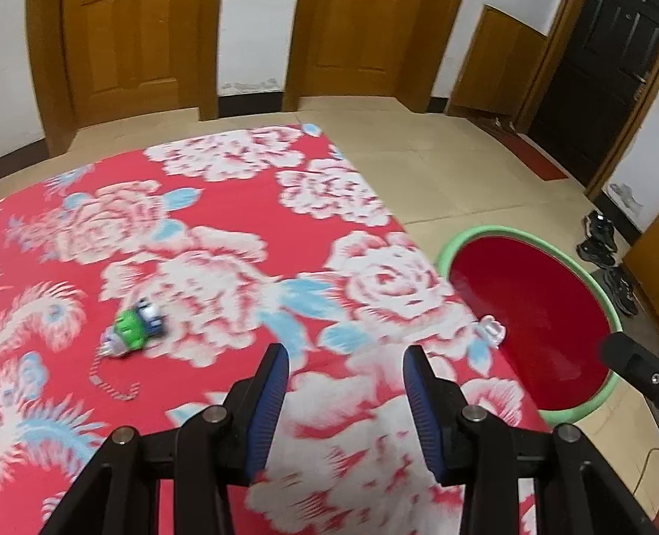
Q: Find the distance between the point at (x=558, y=40) and the point at (x=380, y=167). Measure in inches.
A: About 76.0 inches
Q: What depth does the camera see the red floral tablecloth at (x=228, y=248) at in inches?
A: About 9.6 inches
Q: Let me know the depth of the point at (x=480, y=392). Measure in inches.
A: About 7.4 inches
Q: How far is the point at (x=440, y=178) from where the picture was taken in inches?
A: About 55.9 inches
Q: what is distance of the point at (x=472, y=437) to the camera
Measure in inches.
A: About 2.6 inches
Q: How far is the point at (x=424, y=314) from me, looking through this camera in inches?
A: About 8.8 inches
Q: From the red floral tablecloth at (x=228, y=248), how far is the point at (x=472, y=437) in inches?
A: About 8.6 inches
Q: Guess how far the point at (x=133, y=155) is from the lens. Measure in inches.
A: About 12.3 inches
